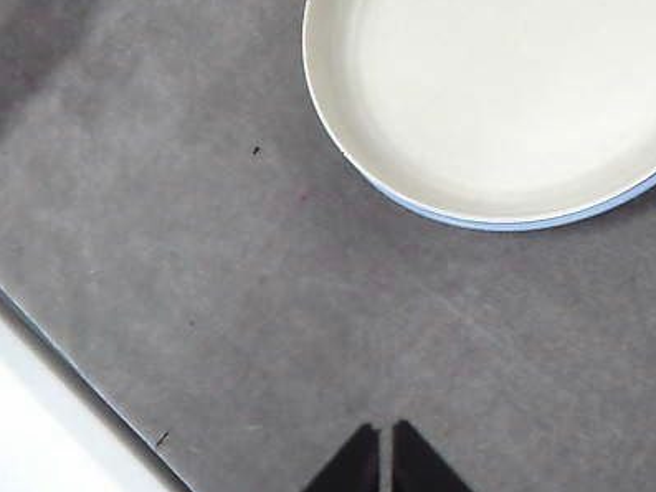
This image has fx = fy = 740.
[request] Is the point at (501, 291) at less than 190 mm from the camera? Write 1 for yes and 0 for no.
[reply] 0
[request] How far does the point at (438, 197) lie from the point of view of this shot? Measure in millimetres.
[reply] 345 mm
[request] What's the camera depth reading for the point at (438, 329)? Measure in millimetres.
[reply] 340 mm
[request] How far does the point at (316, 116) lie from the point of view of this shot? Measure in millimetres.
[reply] 403 mm
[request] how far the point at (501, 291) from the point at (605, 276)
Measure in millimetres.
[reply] 46 mm
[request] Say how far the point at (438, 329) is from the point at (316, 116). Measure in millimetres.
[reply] 138 mm
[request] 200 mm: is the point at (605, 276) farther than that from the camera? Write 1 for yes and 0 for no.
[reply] 1
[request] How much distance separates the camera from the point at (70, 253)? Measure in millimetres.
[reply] 435 mm
